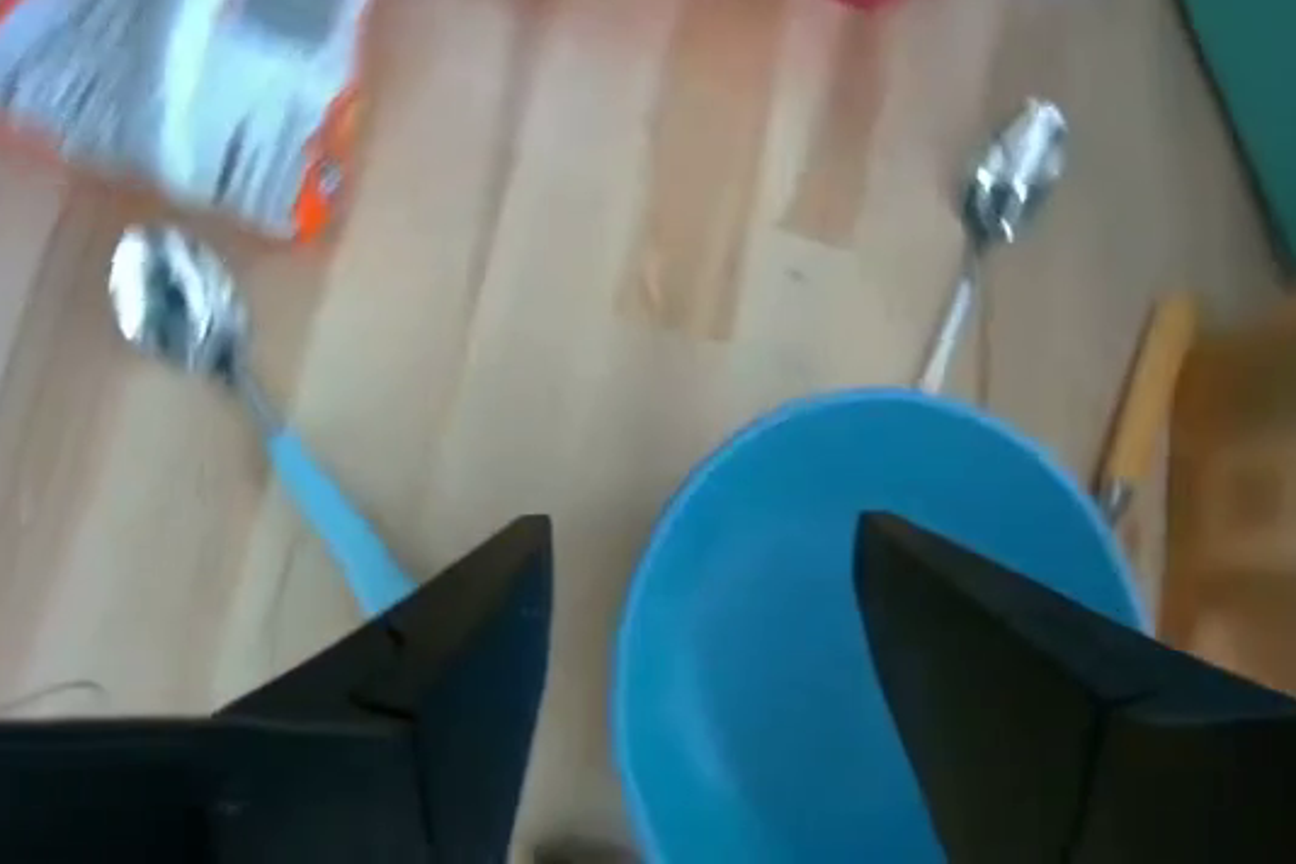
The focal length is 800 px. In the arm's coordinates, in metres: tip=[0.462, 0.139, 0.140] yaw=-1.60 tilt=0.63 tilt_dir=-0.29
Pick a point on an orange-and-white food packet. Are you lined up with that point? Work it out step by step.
Orange-and-white food packet: pixel (183, 88)
Going straight down, the gripper lands at: (626, 583)
Offset right in the image ≈ -0.118 m
Offset up in the image ≈ 0.126 m
Image right, in the arm's axes = (cos(yaw), sin(yaw)) = (cos(-1.60), sin(-1.60)) = (-0.029, -1.000)
Image up, in the arm's axes = (-sin(yaw), cos(yaw)) = (1.000, -0.029)
Move = offset right · image right + offset up · image up = -0.118 · (-0.029, -1.000) + 0.126 · (1.000, -0.029) = (0.129, 0.114) m
Target = tip + move = (0.462, 0.139) + (0.129, 0.114) = (0.591, 0.253) m
Length of the move = √(0.129² + 0.114²) = 0.172 m
Lined up (within 0.02 m)? 0.172 ≥ 0.02, so no
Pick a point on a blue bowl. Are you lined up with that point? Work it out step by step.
Blue bowl: pixel (756, 741)
Going straight down, the gripper lands at: (626, 583)
Offset right in the image ≈ 0.050 m
Offset up in the image ≈ -0.046 m
Image right, in the arm's axes = (cos(yaw), sin(yaw)) = (cos(-1.60), sin(-1.60)) = (-0.029, -1.000)
Image up, in the arm's axes = (-sin(yaw), cos(yaw)) = (1.000, -0.029)
Move = offset right · image right + offset up · image up = 0.050 · (-0.029, -1.000) + (-0.046) · (1.000, -0.029) = (-0.047, -0.049) m
Target = tip + move = (0.462, 0.139) + (-0.047, -0.049) = (0.415, 0.090) m
Length of the move = √((-0.047)² + (-0.049)²) = 0.068 m
Lined up (within 0.02 m)? 0.068 ≥ 0.02, so no
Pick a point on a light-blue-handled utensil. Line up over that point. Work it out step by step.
Light-blue-handled utensil: pixel (178, 307)
Going straight down, the gripper lands at: (626, 583)
Offset right in the image ≈ -0.124 m
Offset up in the image ≈ 0.078 m
Image right, in the arm's axes = (cos(yaw), sin(yaw)) = (cos(-1.60), sin(-1.60)) = (-0.029, -1.000)
Image up, in the arm's axes = (-sin(yaw), cos(yaw)) = (1.000, -0.029)
Move = offset right · image right + offset up · image up = -0.124 · (-0.029, -1.000) + 0.078 · (1.000, -0.029) = (0.082, 0.122) m
Target = tip + move = (0.462, 0.139) + (0.082, 0.122) = (0.544, 0.261) m
Length of the move = √(0.082² + 0.122²) = 0.147 m
Lined up before moving (within 0.02 m)? 0.147 ≥ 0.02, so no
